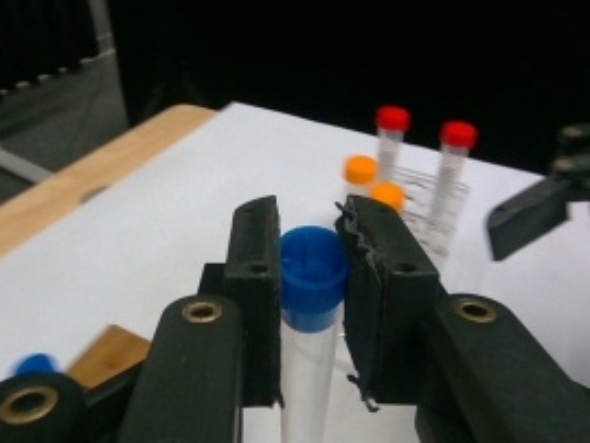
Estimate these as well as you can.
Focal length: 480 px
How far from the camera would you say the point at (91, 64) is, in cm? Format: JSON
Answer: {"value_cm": 248.2}
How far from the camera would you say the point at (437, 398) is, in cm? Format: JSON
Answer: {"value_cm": 7.3}
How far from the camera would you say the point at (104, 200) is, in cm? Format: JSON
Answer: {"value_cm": 47.1}
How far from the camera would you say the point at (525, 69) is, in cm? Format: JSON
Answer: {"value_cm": 84.2}
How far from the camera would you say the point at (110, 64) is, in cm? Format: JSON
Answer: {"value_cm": 248.0}
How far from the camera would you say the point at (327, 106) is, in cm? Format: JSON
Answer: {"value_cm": 114.0}
